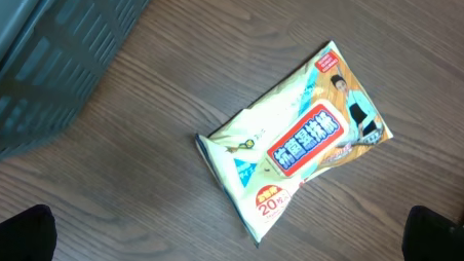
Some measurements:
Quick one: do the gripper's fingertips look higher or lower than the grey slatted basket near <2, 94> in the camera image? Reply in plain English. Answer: In the camera image, the gripper's fingertips appear lower than the grey slatted basket near <2, 94>.
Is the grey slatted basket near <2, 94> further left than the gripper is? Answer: Yes.
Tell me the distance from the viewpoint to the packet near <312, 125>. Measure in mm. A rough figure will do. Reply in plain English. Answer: Approximately 368 mm.
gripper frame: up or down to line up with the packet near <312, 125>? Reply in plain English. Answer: Go down.
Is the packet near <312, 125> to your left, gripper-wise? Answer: No.
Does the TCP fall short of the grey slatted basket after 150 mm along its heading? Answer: No.
